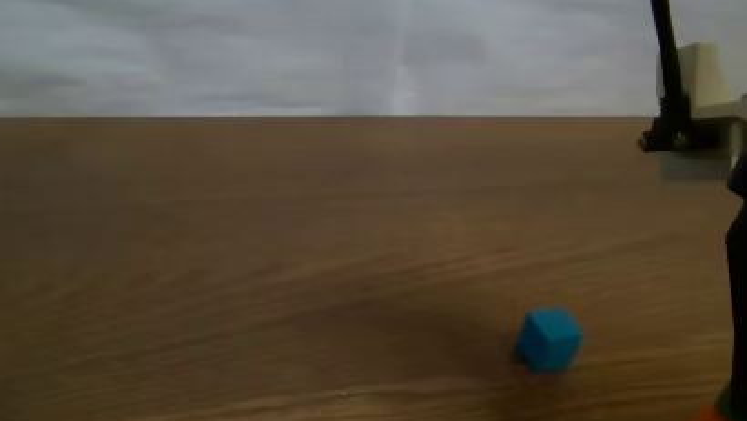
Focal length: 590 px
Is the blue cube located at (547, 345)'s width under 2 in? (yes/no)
yes
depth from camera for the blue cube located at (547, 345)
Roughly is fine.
Looks like 35 cm.
